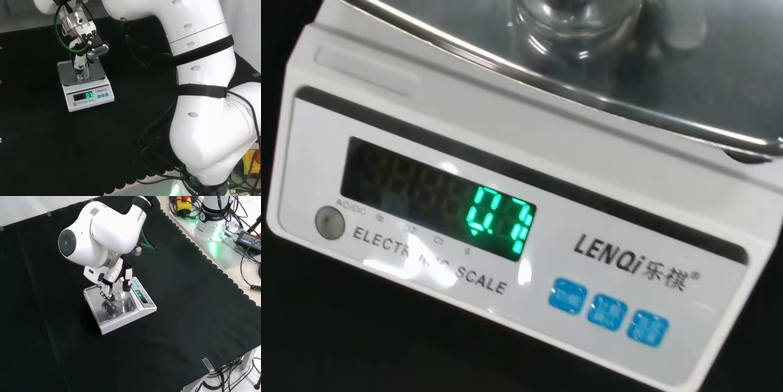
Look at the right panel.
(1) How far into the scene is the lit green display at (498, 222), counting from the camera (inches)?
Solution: ~7.5 in
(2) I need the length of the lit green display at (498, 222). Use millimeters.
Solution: ~76 mm
